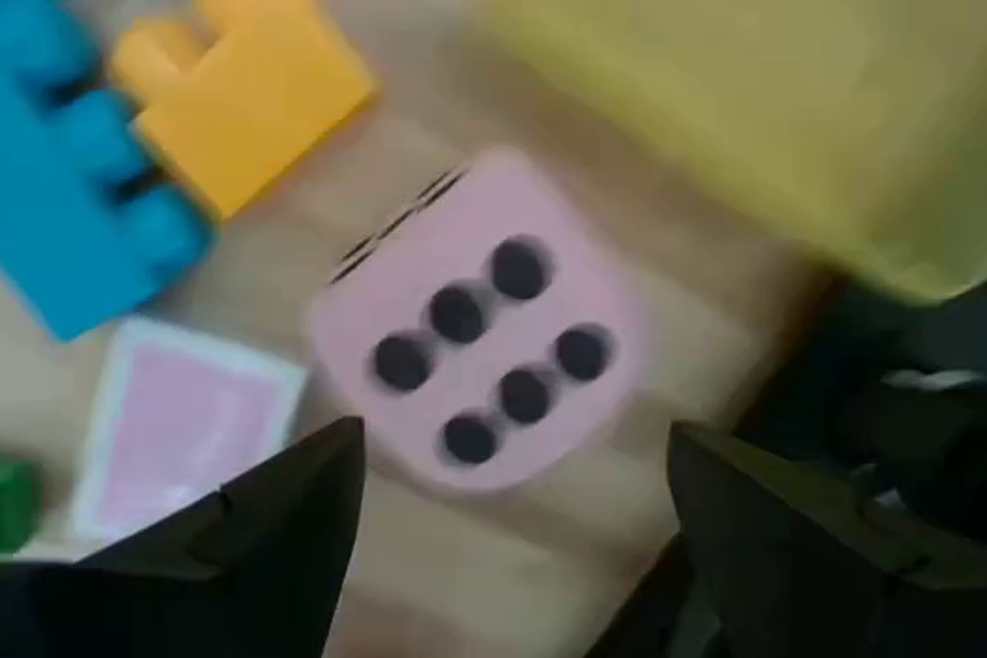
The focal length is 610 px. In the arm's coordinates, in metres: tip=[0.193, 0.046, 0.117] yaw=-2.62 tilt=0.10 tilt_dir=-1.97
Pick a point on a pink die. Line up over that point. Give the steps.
Pink die: pixel (472, 346)
Going straight down, the gripper lands at: (485, 350)
Offset right in the picture ≈ -0.004 m
Offset up in the picture ≈ 0.001 m
Picture right, in the arm's axes = (cos(yaw), sin(yaw)) = (cos(-2.62), sin(-2.62)) = (-0.867, -0.498)
Picture up, in the arm's axes = (-sin(yaw), cos(yaw)) = (0.498, -0.867)
Move = offset right × picture right + offset up × picture up = -0.004 × (-0.867, -0.498) + 0.001 × (0.498, -0.867) = (0.004, 0.001) m
New position = tip + move = (0.193, 0.046) + (0.004, 0.001) = (0.197, 0.047) m
Distance to move = √(0.004² + 0.001²) = 0.004 m
Lined up before the move (within 0.02 m)? 0.004 < 0.02, so yes
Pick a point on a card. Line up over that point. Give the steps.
Card: pixel (184, 440)
Going straight down, the gripper lands at: (485, 350)
Offset right in the picture ≈ -0.103 m
Offset up in the picture ≈ -0.051 m
Picture right, in the arm's axes = (cos(yaw), sin(yaw)) = (cos(-2.62), sin(-2.62)) = (-0.867, -0.498)
Picture up, in the arm's axes = (-sin(yaw), cos(yaw)) = (0.498, -0.867)
Move = offset right × picture right + offset up × picture up = -0.103 × (-0.867, -0.498) + (-0.051) × (0.498, -0.867) = (0.064, 0.096) m
New position = tip + move = (0.193, 0.046) + (0.064, 0.096) = (0.257, 0.142) m
Distance to move = √(0.064² + 0.096²) = 0.115 m
Lined up before the move (within 0.02 m)? 0.115 ≥ 0.02, so no
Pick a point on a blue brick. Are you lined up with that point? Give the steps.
Blue brick: pixel (25, 169)
Going straight down, the gripper lands at: (485, 350)
Offset right in the picture ≈ -0.132 m
Offset up in the picture ≈ 0.046 m
Picture right, in the arm's axes = (cos(yaw), sin(yaw)) = (cos(-2.62), sin(-2.62)) = (-0.867, -0.498)
Picture up, in the arm's axes = (-sin(yaw), cos(yaw)) = (0.498, -0.867)
Move = offset right × picture right + offset up × picture up = -0.132 × (-0.867, -0.498) + 0.046 × (0.498, -0.867) = (0.137, 0.026) m
New position = tip + move = (0.193, 0.046) + (0.137, 0.026) = (0.330, 0.072) m
Distance to move = √(0.137² + 0.026²) = 0.139 m
Lined up (within 0.02 m)? 0.139 ≥ 0.02, so no
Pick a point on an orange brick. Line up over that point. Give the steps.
Orange brick: pixel (247, 85)
Going straight down, the gripper lands at: (485, 350)
Offset right in the picture ≈ -0.066 m
Offset up in the picture ≈ 0.069 m
Picture right, in the arm's axes = (cos(yaw), sin(yaw)) = (cos(-2.62), sin(-2.62)) = (-0.867, -0.498)
Picture up, in the arm's axes = (-sin(yaw), cos(yaw)) = (0.498, -0.867)
Move = offset right × picture right + offset up × picture up = -0.066 × (-0.867, -0.498) + 0.069 × (0.498, -0.867) = (0.092, -0.027) m
New position = tip + move = (0.193, 0.046) + (0.092, -0.027) = (0.285, 0.019) m
Distance to move = √(0.092² + (-0.027)²) = 0.096 m
Lined up before the move (within 0.02 m)? 0.096 ≥ 0.02, so no
